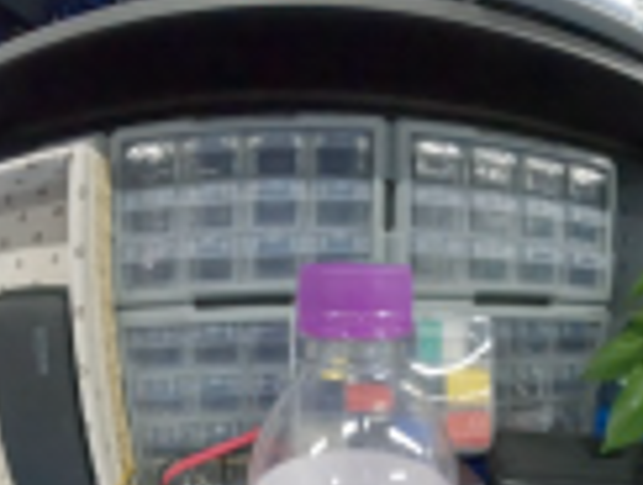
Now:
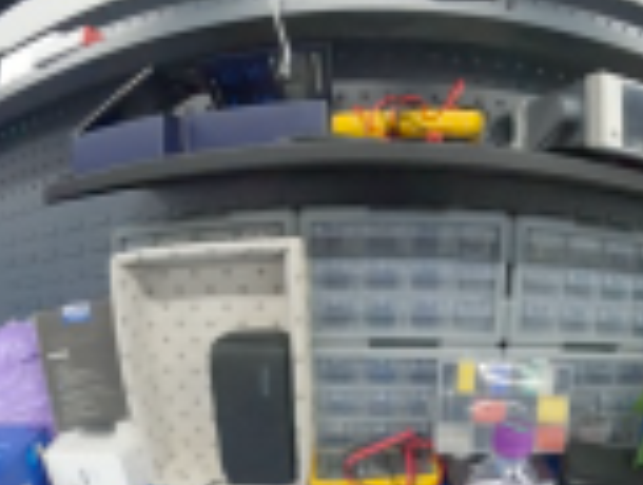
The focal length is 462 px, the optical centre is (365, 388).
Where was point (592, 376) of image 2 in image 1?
[520, 342]
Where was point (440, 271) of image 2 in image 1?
[291, 194]
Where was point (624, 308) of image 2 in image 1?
[555, 245]
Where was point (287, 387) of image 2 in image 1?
[70, 359]
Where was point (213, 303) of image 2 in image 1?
[7, 259]
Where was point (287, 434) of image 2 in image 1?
[76, 432]
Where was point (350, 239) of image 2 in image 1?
[171, 160]
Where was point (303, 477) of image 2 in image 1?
out of view
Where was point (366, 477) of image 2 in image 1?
out of view
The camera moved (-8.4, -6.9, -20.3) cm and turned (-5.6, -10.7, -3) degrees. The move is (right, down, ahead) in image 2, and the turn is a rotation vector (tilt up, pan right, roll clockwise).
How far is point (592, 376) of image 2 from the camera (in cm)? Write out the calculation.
In image 1: (520, 342)
Lens distortion: too large to triangulate
Depth ≈ 65.6 cm
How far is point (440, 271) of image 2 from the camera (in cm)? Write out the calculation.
In image 1: (291, 194)
Lens distortion: too large to triangulate
Depth ≈ 59.9 cm
